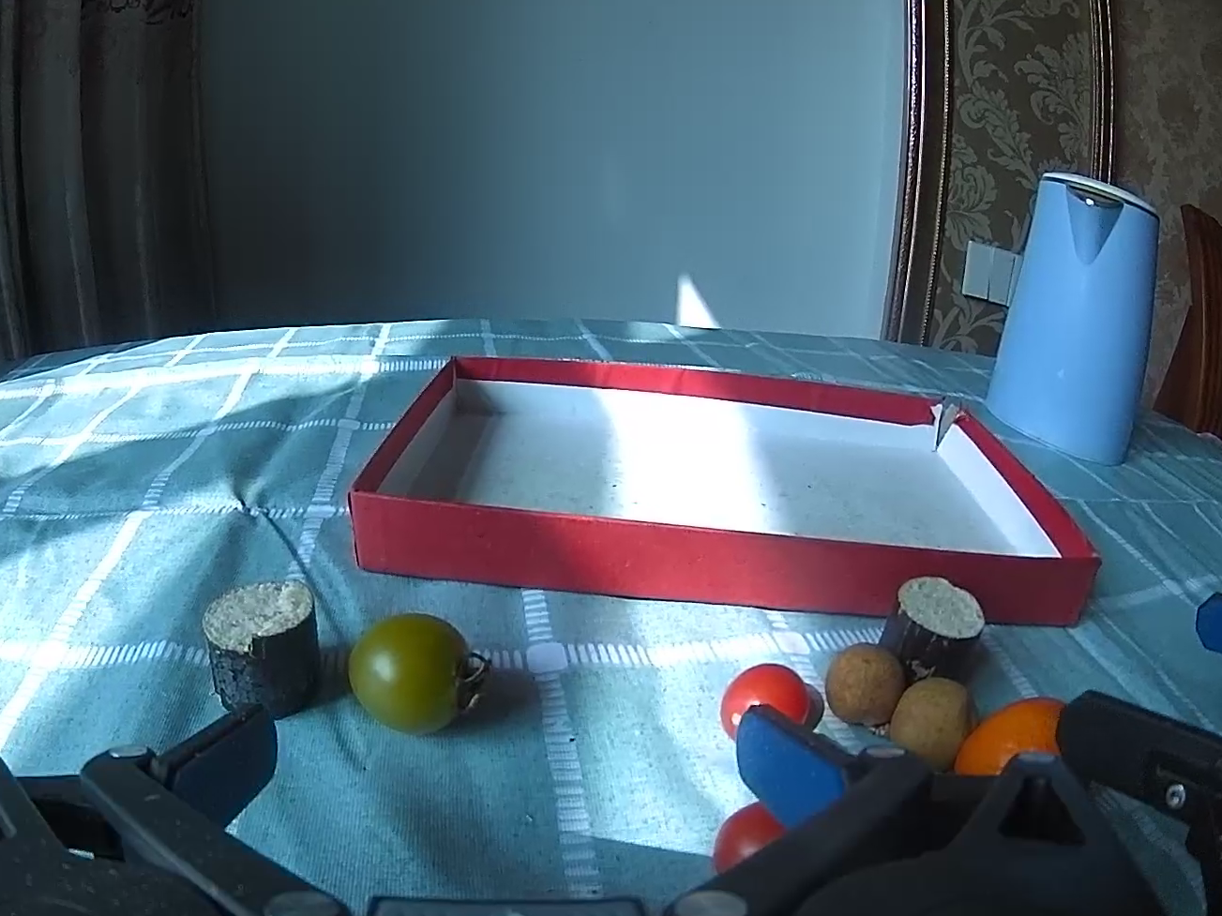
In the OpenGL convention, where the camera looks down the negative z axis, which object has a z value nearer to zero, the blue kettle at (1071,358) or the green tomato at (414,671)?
the green tomato
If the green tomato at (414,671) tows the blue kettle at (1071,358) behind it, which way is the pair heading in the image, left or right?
left
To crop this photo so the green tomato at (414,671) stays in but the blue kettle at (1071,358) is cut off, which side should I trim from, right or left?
right
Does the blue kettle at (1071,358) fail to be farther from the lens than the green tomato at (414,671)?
no
